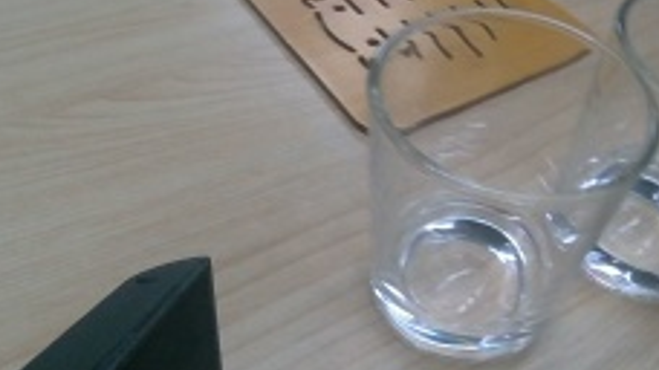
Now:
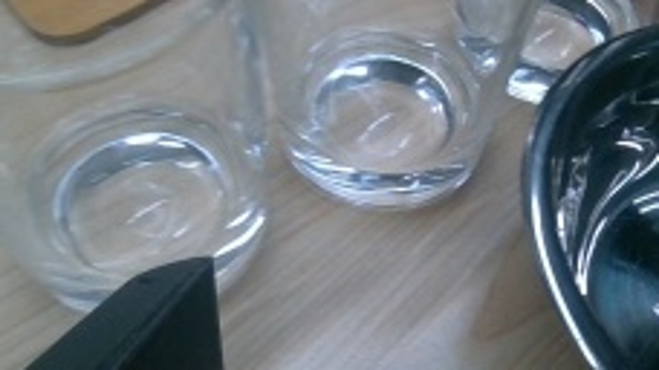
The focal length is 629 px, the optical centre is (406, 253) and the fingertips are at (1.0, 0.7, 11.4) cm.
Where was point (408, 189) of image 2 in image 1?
[657, 286]
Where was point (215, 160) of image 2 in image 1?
[521, 252]
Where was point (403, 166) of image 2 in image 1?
[653, 266]
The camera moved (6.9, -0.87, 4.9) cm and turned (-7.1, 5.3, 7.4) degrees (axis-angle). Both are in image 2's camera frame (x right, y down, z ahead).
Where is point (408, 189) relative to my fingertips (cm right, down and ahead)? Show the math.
Same point in image 1: (657, 286)
Lens distortion: small
With the camera's turn undone = (657, 286) rotated by (7.1, -5.3, -7.4) degrees = (590, 180)
Disparity in x = 590 - 408 = 182 px
Pixels from centre = 590 - 406 = 184 px
Depth = (focal length * move right - pixels from centre * move ahead) / disparity = (629 * 6.9 - 184 * 4.9) / 182 = (4340.1 - 901.6) / 182 = 3438.5 / 182 = 18.9 cm
Right of the camera = (x - centre x) * depth / focal length = (408 - 406) * 18.9 / 629 = 0.1 cm
Down from the camera = (y - centre y) * depth / focal length = (189 - 253) * 18.9 / 629 = -1.9 cm
Offset = (right, down, depth) - fingertips = (0.1, -1.9, 18.9) - (1.0, 0.7, 11.4) = (-0.9, -2.6, 7.5) cm
Would closing now pinch that exact spot? no
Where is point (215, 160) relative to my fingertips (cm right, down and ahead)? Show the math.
Same point in image 1: (521, 252)
Lens distortion: small
With the camera's turn undone = (521, 252) rotated by (7.1, -5.3, -7.4) degrees = (456, 163)
Disparity in x = 456 - 215 = 241 px
Pixels from centre = 456 - 406 = 50 px
Depth = (focal length * move right - pixels from centre * move ahead) / disparity = (629 * 6.9 - 50 * 4.9) / 241 = (4340.1 - 245) / 241 = 4095.1 / 241 = 17.0 cm
Right of the camera = (x - centre x) * depth / focal length = (215 - 406) * 17.0 / 629 = -5.2 cm
Down from the camera = (y - centre y) * depth / focal length = (160 - 253) * 17.0 / 629 = -2.5 cm
Offset = (right, down, depth) - fingertips = (-5.2, -2.5, 17.0) - (1.0, 0.7, 11.4) = (-6.2, -3.2, 5.6) cm
Would closing now pinch that exact spot? no
